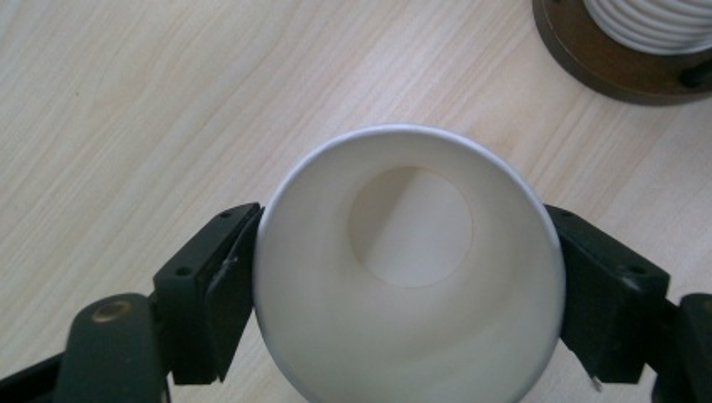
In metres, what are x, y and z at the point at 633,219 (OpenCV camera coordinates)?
(0.123, 0.008, 0.160)

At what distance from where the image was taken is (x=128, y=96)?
190 mm

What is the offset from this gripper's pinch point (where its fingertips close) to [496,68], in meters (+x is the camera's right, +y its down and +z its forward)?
(0.057, -0.071, 0.058)

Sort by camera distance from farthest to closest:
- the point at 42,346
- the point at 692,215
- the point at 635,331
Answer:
1. the point at 42,346
2. the point at 692,215
3. the point at 635,331

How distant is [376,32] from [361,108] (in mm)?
39

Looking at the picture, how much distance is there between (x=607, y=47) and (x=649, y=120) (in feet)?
0.126

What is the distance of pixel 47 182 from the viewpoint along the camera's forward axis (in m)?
0.191

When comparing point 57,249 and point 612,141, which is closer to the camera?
point 612,141

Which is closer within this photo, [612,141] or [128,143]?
[612,141]

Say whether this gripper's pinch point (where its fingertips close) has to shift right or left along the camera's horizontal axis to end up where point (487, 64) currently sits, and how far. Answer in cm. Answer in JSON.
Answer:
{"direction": "right", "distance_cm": 5.3}

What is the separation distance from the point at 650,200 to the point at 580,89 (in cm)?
5.8

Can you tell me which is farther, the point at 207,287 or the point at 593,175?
the point at 593,175

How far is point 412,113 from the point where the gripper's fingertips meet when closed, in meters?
0.080

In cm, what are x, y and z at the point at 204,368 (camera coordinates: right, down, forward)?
(-2.8, 3.1, 6.7)

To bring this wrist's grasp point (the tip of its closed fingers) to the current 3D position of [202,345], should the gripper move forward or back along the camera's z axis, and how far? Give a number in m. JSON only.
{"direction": "back", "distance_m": 0.048}

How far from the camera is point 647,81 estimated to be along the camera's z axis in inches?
6.05

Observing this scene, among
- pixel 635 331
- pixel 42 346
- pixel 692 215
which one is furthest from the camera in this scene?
pixel 42 346

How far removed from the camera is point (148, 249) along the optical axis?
0.598ft

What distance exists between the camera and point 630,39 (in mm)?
151

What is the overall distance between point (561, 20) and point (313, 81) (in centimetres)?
11.6

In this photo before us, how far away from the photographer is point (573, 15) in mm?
159

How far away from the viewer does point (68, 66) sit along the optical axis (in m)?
0.195

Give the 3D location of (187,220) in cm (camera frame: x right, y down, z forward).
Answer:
(-8.5, 1.0, 18.2)

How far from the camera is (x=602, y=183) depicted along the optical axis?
16.2cm

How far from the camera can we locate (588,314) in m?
0.067

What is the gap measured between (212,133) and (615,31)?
18.8 centimetres

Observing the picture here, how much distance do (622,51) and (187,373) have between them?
19.6cm
